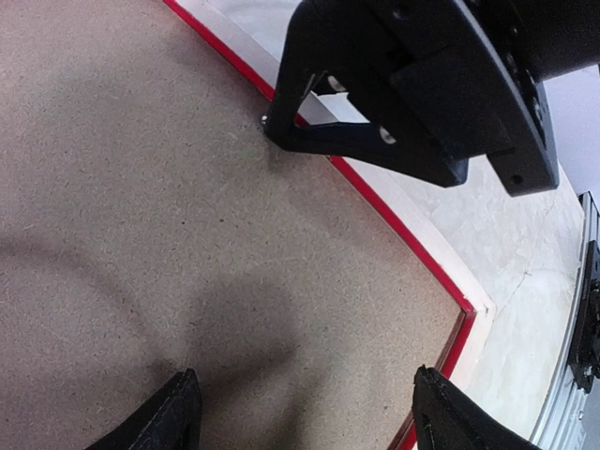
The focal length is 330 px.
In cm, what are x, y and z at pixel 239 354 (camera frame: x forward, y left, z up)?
(11.1, 2.2, -4.6)

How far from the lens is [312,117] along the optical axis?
0.15 meters

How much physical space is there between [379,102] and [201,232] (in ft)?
0.25

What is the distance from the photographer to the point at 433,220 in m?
0.19

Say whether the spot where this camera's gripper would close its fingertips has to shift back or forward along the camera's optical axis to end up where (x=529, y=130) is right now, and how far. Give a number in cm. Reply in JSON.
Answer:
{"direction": "back", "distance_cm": 4.1}

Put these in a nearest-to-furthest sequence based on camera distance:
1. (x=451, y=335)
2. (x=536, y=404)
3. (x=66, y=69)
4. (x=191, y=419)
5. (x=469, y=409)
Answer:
(x=469, y=409)
(x=191, y=419)
(x=66, y=69)
(x=451, y=335)
(x=536, y=404)

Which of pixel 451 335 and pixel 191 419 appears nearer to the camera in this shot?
pixel 191 419

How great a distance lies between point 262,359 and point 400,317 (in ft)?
0.23

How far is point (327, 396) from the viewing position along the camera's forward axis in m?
0.12

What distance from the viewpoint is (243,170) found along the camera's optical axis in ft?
0.44

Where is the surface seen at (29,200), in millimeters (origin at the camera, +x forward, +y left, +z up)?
(91, 98, 9)

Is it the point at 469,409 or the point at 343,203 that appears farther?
the point at 343,203

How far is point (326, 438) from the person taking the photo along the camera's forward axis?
11.5 cm

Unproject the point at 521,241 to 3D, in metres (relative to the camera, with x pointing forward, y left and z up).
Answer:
(0.230, -0.181, -0.013)

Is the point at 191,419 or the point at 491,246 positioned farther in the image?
the point at 491,246

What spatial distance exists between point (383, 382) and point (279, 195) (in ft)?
0.31

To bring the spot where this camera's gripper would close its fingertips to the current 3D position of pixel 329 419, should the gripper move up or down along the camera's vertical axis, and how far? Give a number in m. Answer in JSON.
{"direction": "down", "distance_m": 0.028}

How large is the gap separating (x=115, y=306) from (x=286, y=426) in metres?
0.08

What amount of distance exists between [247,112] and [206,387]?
0.378 feet

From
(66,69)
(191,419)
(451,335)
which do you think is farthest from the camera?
(451,335)

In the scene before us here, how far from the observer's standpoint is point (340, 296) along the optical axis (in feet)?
0.45

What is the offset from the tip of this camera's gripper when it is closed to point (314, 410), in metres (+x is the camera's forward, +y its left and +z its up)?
(0.023, -0.004, -0.022)

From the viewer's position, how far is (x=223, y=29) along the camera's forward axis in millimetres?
146

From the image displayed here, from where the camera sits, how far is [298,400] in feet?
0.38

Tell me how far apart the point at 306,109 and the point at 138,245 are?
0.318 ft

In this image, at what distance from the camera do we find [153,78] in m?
0.13

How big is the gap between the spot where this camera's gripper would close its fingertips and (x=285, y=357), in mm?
26
